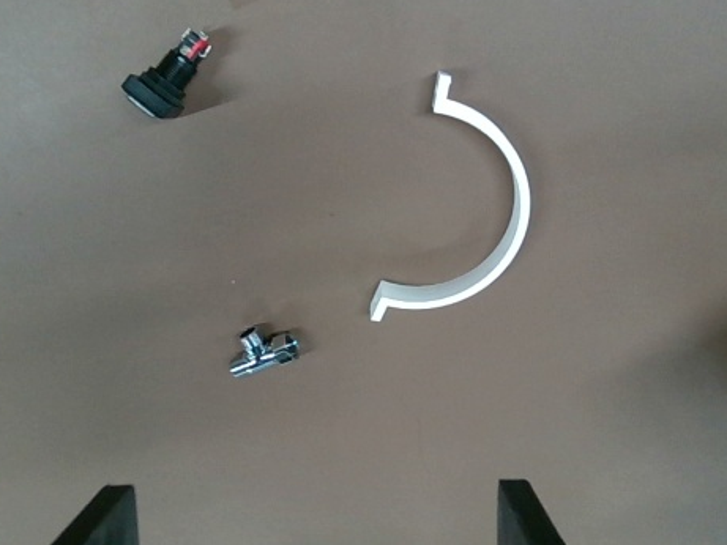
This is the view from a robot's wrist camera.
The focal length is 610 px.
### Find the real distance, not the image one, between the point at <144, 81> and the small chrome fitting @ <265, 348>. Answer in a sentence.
The vector from the point at <144, 81> to the small chrome fitting @ <265, 348> has a length of 9.0 inches.

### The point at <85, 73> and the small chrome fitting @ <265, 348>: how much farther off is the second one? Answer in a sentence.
The range offset of the small chrome fitting @ <265, 348> beyond the point at <85, 73> is 3.0 inches.

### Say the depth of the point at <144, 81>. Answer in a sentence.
The camera is separated from the point at <144, 81> by 15.6 inches.

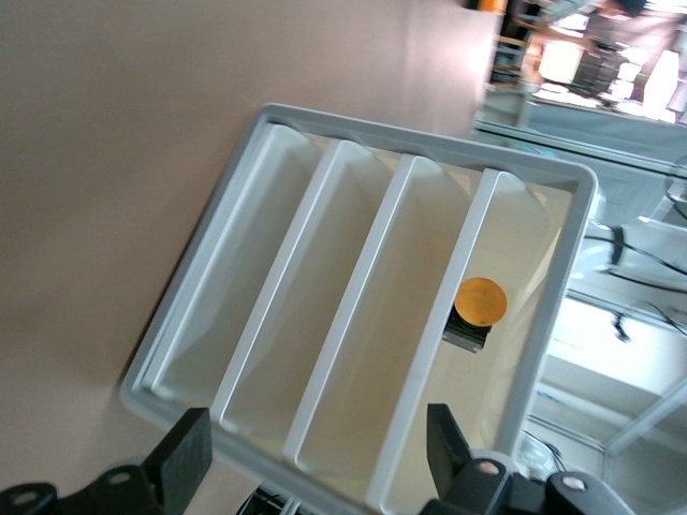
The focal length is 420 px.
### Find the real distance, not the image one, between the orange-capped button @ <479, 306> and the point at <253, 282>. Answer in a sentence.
The vector from the orange-capped button @ <479, 306> to the point at <253, 282> has a length of 8.7 inches.

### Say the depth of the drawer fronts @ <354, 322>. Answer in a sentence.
The camera is separated from the drawer fronts @ <354, 322> by 12.6 inches.

